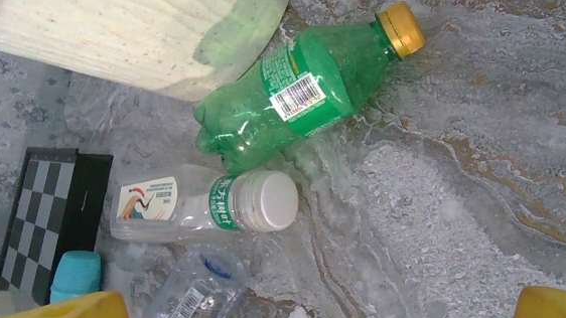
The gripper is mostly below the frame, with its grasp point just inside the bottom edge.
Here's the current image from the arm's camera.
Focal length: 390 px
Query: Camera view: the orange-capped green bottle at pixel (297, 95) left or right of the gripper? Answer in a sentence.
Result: It's left for the orange-capped green bottle at pixel (297, 95).
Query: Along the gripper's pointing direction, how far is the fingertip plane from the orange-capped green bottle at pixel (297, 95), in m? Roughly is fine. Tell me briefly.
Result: 0.16 m along the approach axis.
